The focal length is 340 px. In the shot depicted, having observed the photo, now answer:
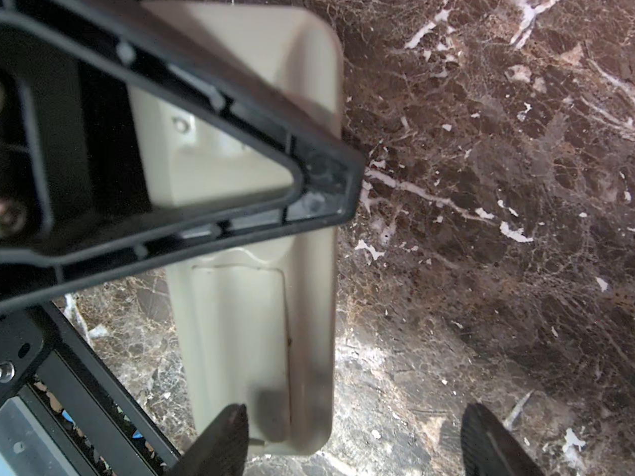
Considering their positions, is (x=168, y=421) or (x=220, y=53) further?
(x=168, y=421)

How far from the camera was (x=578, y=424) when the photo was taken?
0.614ft

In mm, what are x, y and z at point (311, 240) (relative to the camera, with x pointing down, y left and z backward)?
(1, 1, -88)

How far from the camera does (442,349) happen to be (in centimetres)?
20.8

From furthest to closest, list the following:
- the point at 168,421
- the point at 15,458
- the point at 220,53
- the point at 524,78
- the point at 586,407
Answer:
1. the point at 15,458
2. the point at 168,421
3. the point at 524,78
4. the point at 586,407
5. the point at 220,53

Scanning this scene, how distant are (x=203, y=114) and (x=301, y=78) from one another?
2.2 cm

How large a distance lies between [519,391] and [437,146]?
15.3 cm

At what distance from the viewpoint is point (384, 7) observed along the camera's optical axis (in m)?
0.24

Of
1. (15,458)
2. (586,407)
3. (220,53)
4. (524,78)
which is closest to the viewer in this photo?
(220,53)

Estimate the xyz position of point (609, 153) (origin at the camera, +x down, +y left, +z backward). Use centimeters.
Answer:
(-5.1, -18.6, -19.6)

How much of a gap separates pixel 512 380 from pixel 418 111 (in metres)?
0.17

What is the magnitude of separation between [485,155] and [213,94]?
7.88 inches

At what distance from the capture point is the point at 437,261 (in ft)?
0.70

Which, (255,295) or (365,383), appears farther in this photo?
(365,383)

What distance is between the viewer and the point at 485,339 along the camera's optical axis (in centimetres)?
20.3

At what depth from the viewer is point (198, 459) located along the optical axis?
0.07m

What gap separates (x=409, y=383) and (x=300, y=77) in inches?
7.58

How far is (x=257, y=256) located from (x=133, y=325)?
0.696 ft

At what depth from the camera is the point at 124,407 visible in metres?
0.25

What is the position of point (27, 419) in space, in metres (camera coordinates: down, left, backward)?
(0.119, 0.203, -0.265)

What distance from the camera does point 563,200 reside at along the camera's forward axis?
20.0 cm

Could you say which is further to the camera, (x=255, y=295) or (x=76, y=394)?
(x=76, y=394)

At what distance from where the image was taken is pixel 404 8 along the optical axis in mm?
236
